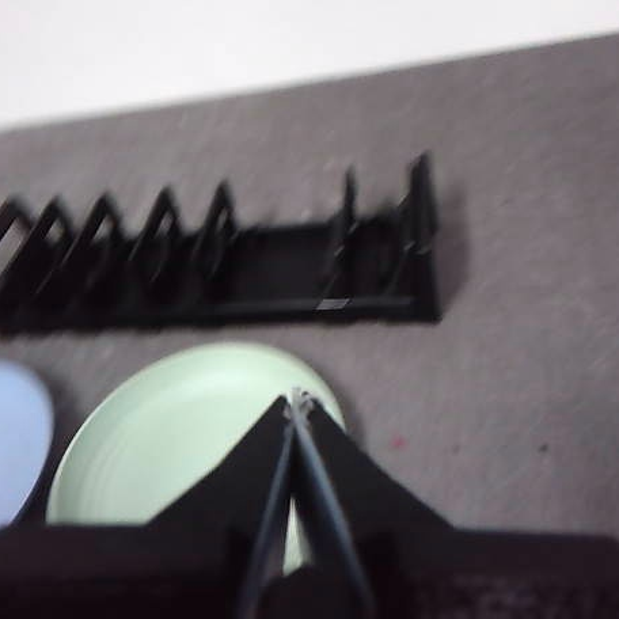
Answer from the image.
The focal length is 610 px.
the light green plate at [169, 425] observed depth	18.0 in
